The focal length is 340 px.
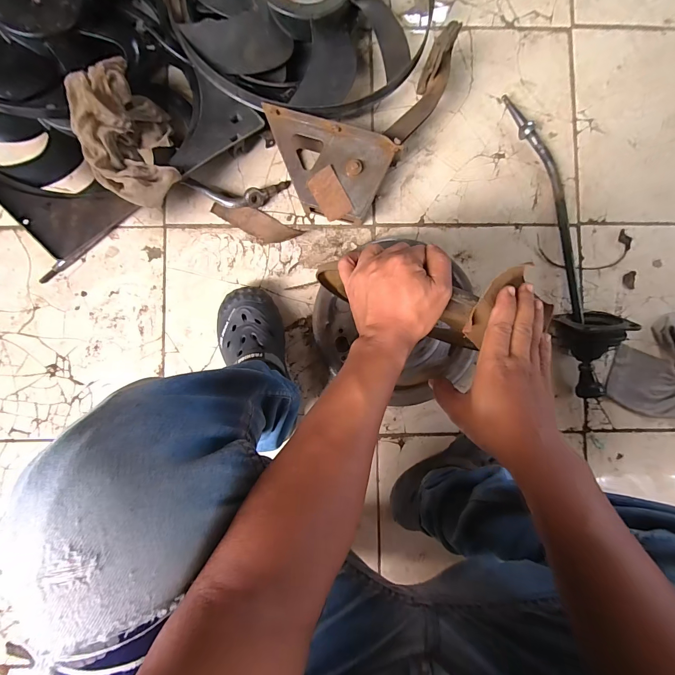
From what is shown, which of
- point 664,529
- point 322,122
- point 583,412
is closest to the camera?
point 664,529

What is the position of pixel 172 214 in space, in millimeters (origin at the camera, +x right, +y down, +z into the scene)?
(-310, -229, 631)

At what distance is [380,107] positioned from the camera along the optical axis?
0.67m

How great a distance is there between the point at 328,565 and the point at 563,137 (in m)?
0.83

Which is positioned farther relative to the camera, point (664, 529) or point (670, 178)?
point (670, 178)

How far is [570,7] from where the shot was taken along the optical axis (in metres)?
0.67

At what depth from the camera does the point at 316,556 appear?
20.9 centimetres

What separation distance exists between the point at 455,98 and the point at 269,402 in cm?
66.9

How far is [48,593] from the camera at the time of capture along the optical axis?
0.514 feet

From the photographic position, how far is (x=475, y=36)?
0.67m

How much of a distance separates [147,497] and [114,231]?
2.009 ft

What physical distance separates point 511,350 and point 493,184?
490 millimetres

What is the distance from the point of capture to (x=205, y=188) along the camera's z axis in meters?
0.63

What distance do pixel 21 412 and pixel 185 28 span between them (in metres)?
0.71

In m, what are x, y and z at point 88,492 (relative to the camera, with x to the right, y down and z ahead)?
(-0.127, 0.080, 0.170)

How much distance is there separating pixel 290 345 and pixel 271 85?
17.91 inches

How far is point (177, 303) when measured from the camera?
0.64 metres

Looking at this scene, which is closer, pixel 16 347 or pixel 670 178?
pixel 16 347

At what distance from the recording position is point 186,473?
0.20 metres

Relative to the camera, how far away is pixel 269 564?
0.626 ft

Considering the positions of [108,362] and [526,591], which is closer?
[526,591]

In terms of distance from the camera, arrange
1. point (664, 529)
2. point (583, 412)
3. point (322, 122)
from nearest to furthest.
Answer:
point (664, 529)
point (322, 122)
point (583, 412)

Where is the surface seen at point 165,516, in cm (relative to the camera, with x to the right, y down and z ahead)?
(-9.5, 9.9, 18.3)
